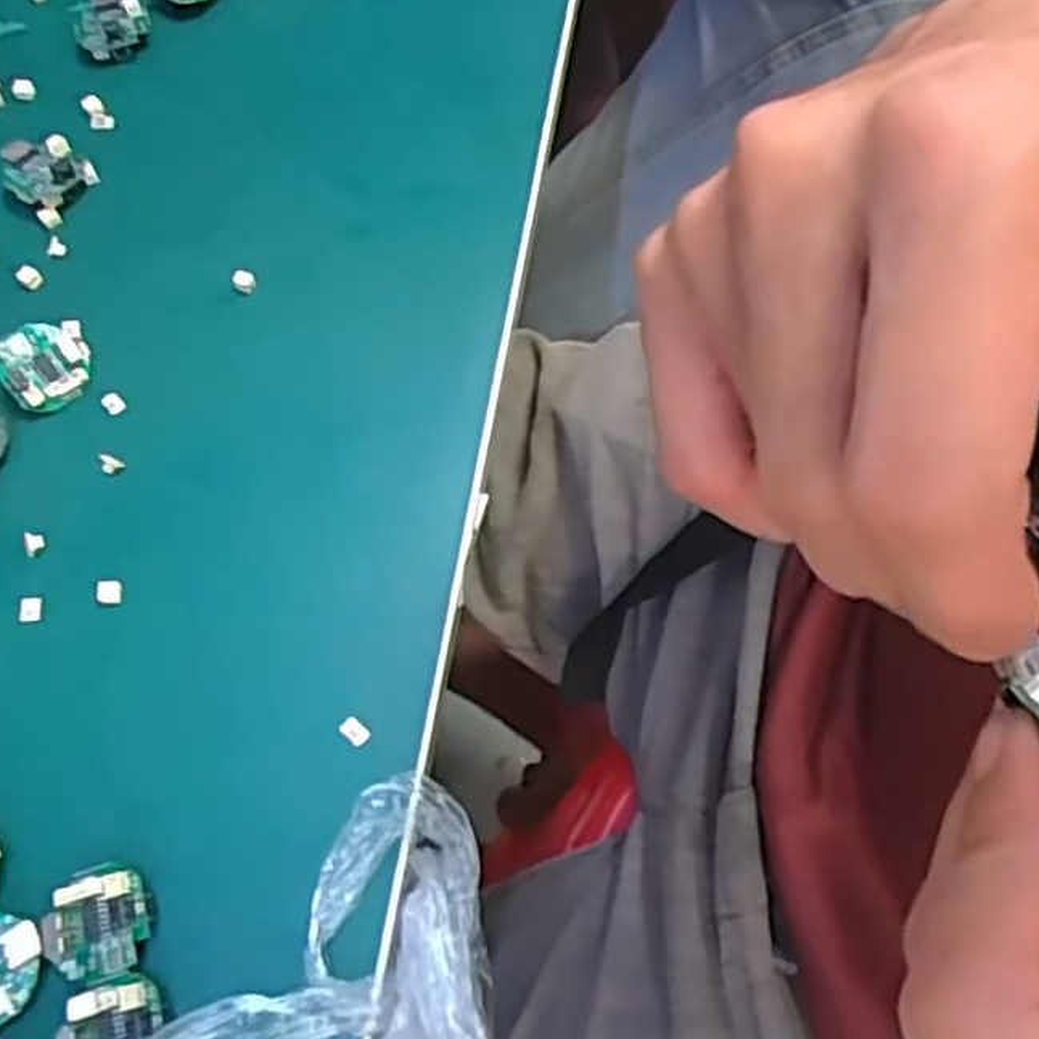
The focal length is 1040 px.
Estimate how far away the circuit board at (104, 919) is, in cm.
23.7
